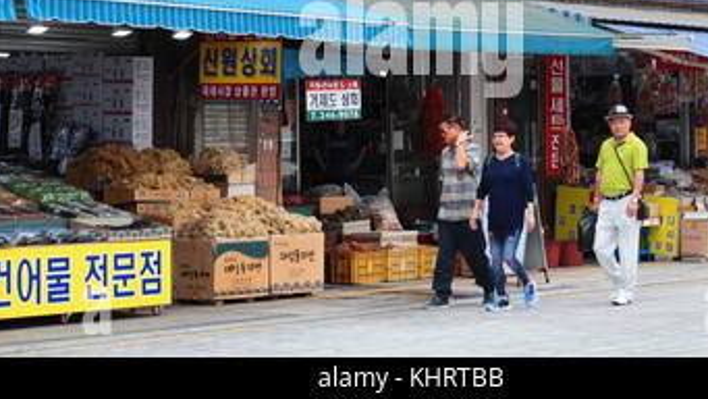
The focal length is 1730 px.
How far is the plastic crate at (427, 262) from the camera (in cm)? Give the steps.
Opposite edges: (425, 244), (424, 279)
True size ≈ 37.7 cm
Apparent size = √((425 − 424)² + (279 − 244)²) = 35 px
Depth = focal length × true size / apparent size = 1730 × 37.7 / 35 = 1863.5 cm
